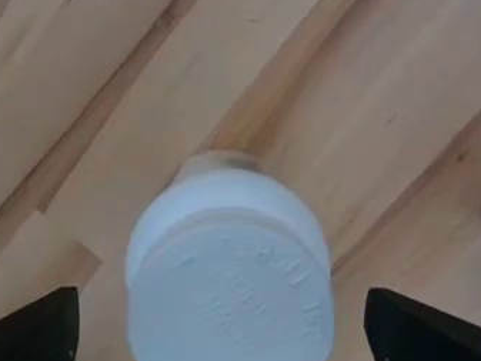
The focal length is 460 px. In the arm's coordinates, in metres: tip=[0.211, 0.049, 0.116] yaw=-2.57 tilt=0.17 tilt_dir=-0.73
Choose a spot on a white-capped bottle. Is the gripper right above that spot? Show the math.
White-capped bottle: pixel (229, 293)
Going straight down, the gripper lands at: (231, 312)
Error right in the picture ~ 0.000 m
Error up in the picture ~ 0.005 m
Picture right, in the arm's axes = (cos(yaw), sin(yaw)) = (cos(-2.57), sin(-2.57)) = (-0.841, -0.541)
Picture up, in the arm's axes = (-sin(yaw), cos(yaw)) = (0.541, -0.841)
Move = error right * picture right + error up * picture up = 0.000 * (-0.841, -0.541) + 0.005 * (0.541, -0.841) = (0.003, -0.004) m
New position = tip + move = (0.211, 0.049) + (0.003, -0.004) = (0.214, 0.045) m
Length of the move = sqrt(0.003**2 + (-0.004)**2) = 0.005 m
Lined up (within 0.02 m)? 0.005 < 0.02, so yes
